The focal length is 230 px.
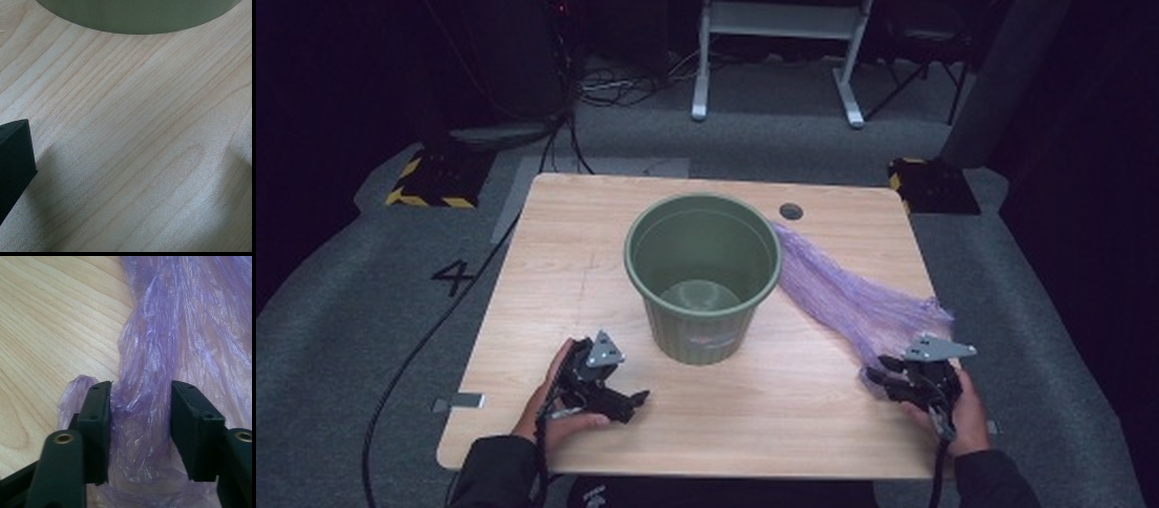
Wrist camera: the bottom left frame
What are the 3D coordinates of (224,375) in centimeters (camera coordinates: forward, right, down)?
(10.5, 4.5, -0.3)

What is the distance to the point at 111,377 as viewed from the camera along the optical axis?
106mm

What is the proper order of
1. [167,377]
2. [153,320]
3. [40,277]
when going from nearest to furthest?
[167,377] → [153,320] → [40,277]

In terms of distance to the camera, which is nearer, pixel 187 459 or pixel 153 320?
pixel 187 459

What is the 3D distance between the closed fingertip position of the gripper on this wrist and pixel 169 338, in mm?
32

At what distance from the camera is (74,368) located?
12.2cm

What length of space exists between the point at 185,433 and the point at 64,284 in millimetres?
128

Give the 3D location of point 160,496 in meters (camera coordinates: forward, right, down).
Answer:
(0.080, 0.012, 0.040)

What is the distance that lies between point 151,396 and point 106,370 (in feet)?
0.113

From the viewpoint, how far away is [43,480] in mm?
50

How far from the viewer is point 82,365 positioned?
123 millimetres

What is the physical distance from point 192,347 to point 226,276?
7.4 cm

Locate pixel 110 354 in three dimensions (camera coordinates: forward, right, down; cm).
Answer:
(12.7, -0.8, -1.5)

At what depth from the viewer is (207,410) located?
0.072 metres

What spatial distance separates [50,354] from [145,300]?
0.199ft

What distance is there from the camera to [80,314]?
0.141m

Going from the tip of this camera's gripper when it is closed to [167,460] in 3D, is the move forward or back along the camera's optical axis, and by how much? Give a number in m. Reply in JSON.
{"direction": "back", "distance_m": 0.028}

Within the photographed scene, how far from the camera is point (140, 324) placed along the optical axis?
117 mm

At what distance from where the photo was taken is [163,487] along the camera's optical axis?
8.1cm

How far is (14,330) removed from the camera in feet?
0.430

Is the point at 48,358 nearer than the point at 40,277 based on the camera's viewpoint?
Yes

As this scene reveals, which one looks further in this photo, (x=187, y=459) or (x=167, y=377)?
(x=167, y=377)

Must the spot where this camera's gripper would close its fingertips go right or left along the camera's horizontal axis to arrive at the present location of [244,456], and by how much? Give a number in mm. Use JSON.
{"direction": "right", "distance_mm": 24}

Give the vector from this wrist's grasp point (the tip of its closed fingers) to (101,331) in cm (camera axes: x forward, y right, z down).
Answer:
(2.3, -2.1, -3.6)

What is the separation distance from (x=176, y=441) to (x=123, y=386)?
0.099 ft

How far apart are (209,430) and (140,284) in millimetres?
109

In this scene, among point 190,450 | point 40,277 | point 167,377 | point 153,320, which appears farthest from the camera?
point 40,277
